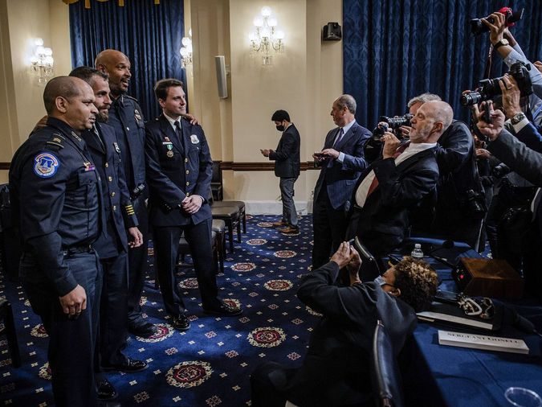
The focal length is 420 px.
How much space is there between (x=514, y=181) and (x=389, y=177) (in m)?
1.51

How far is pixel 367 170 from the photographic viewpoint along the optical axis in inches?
101

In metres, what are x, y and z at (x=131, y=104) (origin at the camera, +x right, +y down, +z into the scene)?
(-0.84, -0.59, 2.50)

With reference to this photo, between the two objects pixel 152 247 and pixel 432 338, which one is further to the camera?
pixel 152 247

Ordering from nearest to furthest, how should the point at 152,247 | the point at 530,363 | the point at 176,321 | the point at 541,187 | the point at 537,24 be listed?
1. the point at 530,363
2. the point at 541,187
3. the point at 176,321
4. the point at 152,247
5. the point at 537,24

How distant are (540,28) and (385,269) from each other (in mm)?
6096

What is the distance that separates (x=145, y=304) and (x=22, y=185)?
190 centimetres

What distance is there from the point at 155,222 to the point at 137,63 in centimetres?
567

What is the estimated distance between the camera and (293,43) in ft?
20.1

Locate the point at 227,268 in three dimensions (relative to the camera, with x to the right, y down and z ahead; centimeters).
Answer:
(-41, 62, 400)

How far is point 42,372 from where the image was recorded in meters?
2.30

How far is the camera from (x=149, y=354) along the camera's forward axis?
2459mm

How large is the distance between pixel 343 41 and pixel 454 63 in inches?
67.7

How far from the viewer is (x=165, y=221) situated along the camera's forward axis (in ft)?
8.65

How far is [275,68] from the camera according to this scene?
6196 millimetres

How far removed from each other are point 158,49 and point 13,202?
6479mm

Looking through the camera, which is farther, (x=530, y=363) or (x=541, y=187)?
(x=541, y=187)

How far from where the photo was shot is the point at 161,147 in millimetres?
2650

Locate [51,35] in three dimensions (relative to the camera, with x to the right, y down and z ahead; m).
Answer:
(-4.00, -3.06, 7.61)

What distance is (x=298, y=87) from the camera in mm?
6232

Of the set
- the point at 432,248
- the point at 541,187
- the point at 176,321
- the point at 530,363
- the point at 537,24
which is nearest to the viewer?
the point at 530,363

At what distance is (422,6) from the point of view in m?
6.36

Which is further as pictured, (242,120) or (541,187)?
(242,120)
